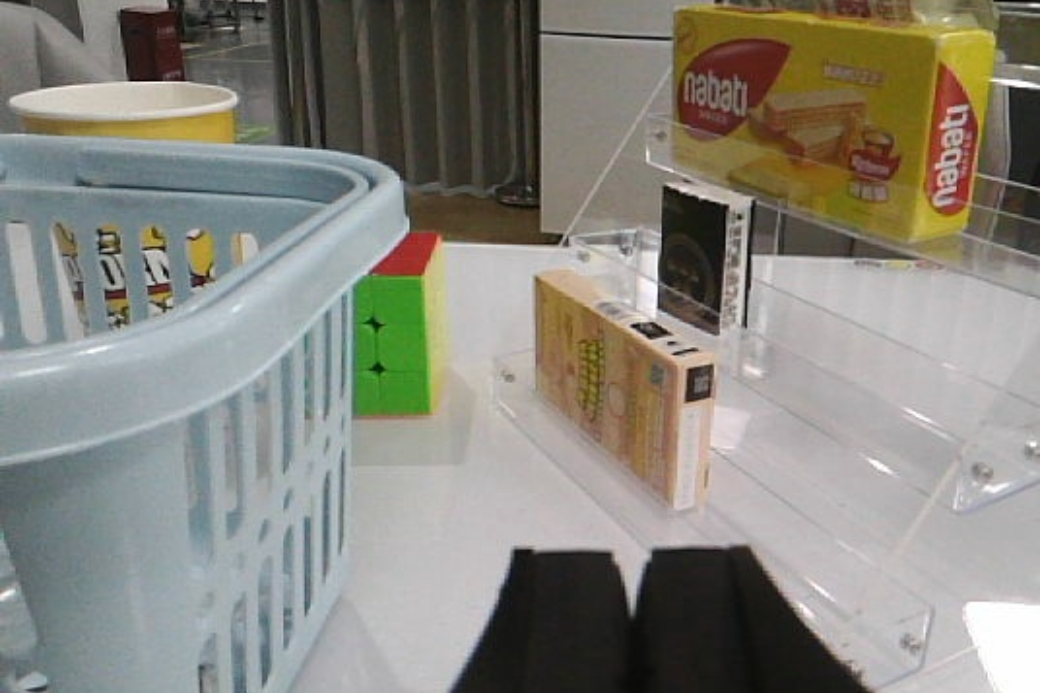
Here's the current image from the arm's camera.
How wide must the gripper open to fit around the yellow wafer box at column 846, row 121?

Approximately 9.1 cm.

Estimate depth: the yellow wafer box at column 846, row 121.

Approximately 45.1 cm.

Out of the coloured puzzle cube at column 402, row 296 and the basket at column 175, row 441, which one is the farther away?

The coloured puzzle cube.

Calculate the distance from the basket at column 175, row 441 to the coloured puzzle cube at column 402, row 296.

Approximately 31.7 cm.

